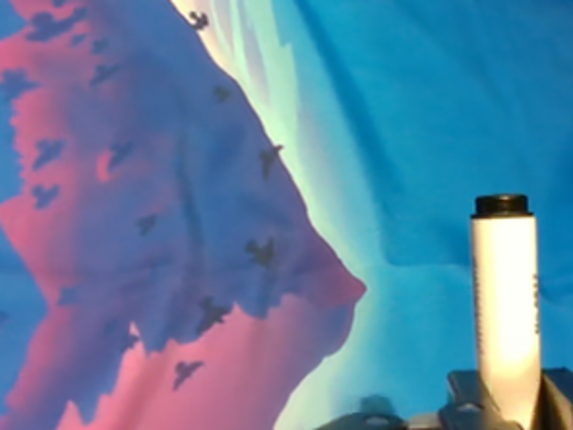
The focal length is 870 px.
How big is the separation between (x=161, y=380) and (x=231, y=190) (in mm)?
91

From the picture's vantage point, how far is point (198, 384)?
33.2cm

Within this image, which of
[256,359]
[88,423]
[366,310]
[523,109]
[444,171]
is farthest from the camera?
[523,109]

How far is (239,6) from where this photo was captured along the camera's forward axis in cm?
43.7

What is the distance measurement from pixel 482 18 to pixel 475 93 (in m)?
0.063

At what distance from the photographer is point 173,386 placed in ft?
1.077

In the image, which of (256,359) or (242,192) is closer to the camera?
(256,359)

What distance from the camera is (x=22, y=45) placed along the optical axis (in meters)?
0.383

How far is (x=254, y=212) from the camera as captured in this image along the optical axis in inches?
14.93

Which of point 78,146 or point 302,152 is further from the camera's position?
point 302,152

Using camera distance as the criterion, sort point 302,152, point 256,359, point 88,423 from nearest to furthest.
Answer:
point 88,423, point 256,359, point 302,152

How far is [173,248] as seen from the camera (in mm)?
357

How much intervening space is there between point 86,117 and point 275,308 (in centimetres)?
11.3

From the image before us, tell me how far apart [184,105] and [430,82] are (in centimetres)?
14.2

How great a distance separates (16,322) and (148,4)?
170 millimetres

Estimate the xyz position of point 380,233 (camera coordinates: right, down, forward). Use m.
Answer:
(0.043, 0.008, 0.395)

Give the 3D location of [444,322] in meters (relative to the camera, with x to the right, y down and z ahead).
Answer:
(0.070, 0.048, 0.385)

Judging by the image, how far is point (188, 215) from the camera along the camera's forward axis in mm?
367

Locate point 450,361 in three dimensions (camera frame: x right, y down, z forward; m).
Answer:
(0.071, 0.064, 0.377)

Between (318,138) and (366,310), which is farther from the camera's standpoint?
(318,138)

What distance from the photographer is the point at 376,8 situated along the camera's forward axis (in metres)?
0.479

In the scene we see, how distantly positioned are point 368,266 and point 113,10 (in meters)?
0.166

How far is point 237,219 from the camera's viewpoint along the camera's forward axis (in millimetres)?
375
